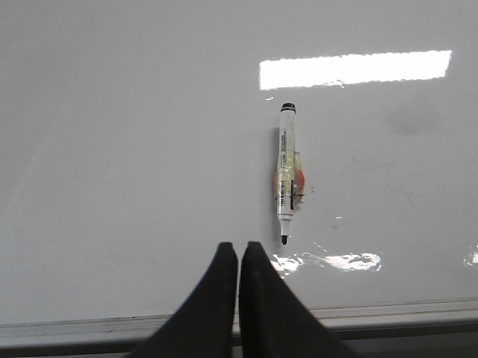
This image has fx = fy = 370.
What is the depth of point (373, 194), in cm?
36.0
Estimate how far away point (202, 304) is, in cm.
7.8
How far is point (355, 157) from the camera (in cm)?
37.2
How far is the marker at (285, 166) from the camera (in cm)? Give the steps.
Real size ≈ 13.4 cm
Edges: (283, 243), (288, 103)
Size in the image = √((288 - 283)² + (243 - 103)²) = 140 px
Distance = focal length · real size / size in the image = 370 · 13.4 / 140 = 35.4 cm
